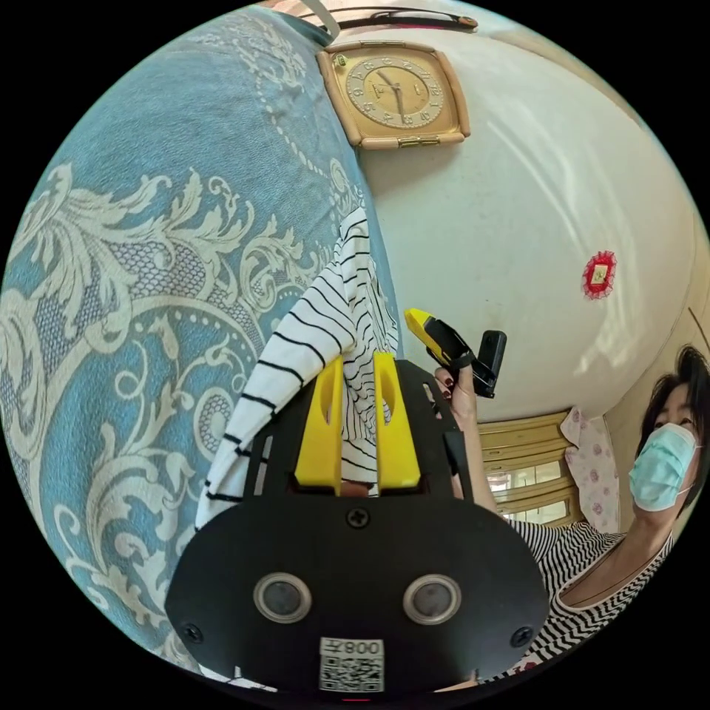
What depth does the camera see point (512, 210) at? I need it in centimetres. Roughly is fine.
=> 74 cm
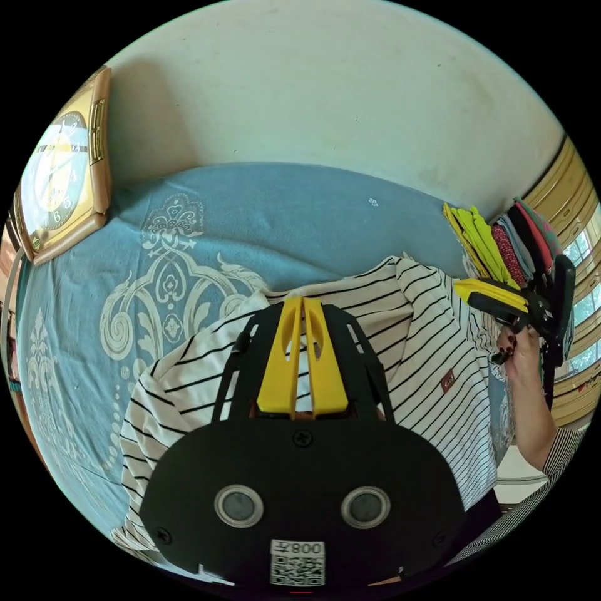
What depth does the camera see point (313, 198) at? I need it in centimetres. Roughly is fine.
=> 43 cm
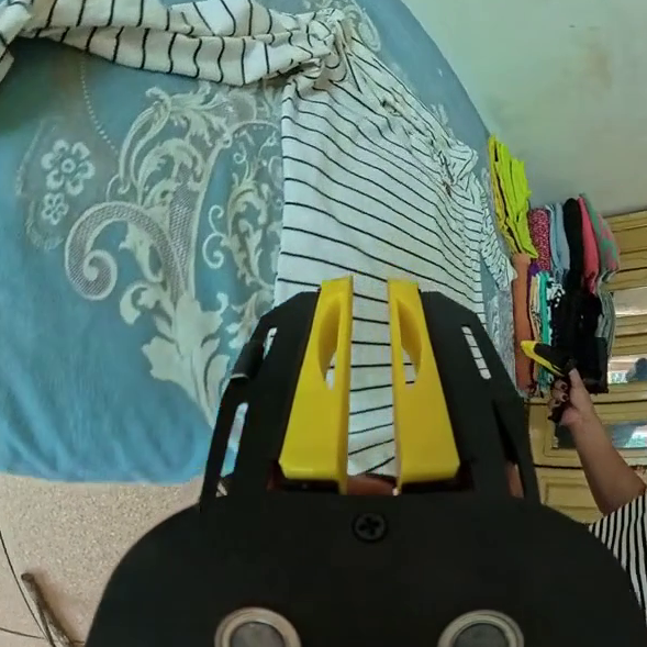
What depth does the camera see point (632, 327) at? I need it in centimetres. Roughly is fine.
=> 174 cm
